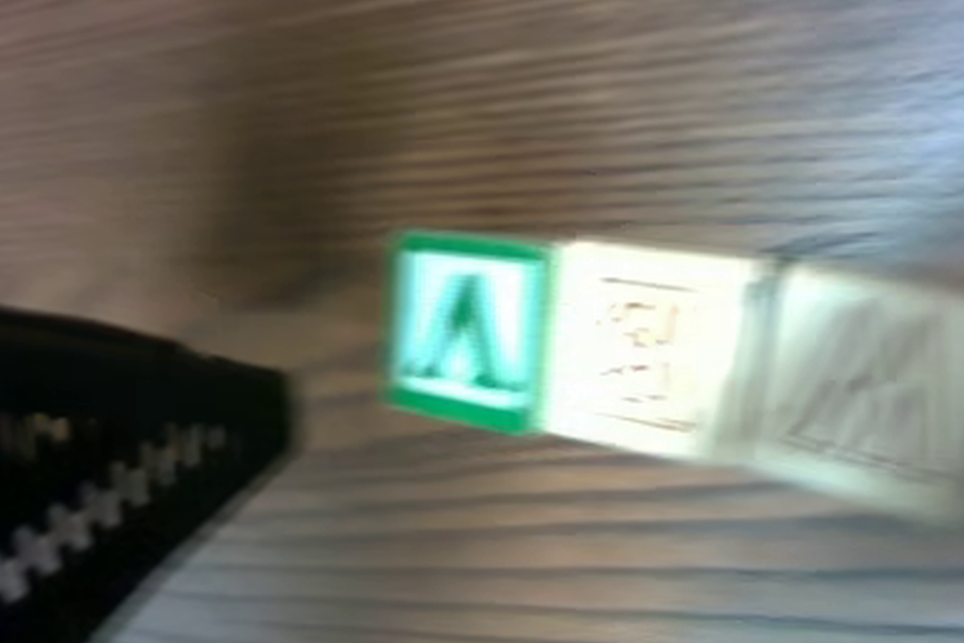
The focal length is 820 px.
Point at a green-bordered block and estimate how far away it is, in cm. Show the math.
Pixel: (466, 278)
Edges: (460, 420), (476, 238)
Apparent size = sqrt((476 - 460)^2 + (420 - 238)^2) = 183 px
Actual size: about 2.9 cm
Depth = focal length * actual size / apparent size = 820 * 2.9 / 183 = 13.0 cm
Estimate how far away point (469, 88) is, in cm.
15.6
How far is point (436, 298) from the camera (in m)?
0.131
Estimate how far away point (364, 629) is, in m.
0.192
